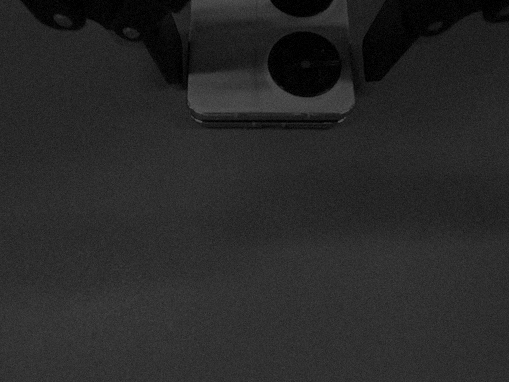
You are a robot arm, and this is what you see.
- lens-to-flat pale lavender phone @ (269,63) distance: 13.0 cm
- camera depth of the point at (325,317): 12.7 cm
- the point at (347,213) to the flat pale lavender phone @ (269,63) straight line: 7.3 cm
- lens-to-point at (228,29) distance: 13.4 cm
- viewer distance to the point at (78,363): 12.2 cm
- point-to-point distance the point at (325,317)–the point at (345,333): 1.0 cm
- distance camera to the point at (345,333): 12.6 cm
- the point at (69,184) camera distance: 13.5 cm
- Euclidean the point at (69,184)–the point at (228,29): 9.8 cm
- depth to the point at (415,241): 13.3 cm
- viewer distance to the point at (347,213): 13.5 cm
